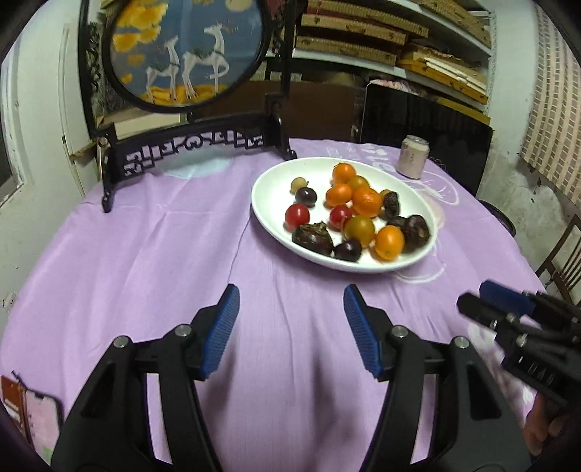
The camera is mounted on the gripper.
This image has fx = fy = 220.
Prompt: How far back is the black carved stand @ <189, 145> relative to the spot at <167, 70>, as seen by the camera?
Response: Close to 12.4 centimeters.

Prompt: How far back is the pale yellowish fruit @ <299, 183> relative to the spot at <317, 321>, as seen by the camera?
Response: Close to 13.7 centimeters.

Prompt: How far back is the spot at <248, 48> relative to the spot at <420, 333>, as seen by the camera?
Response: Close to 13.3 centimeters.

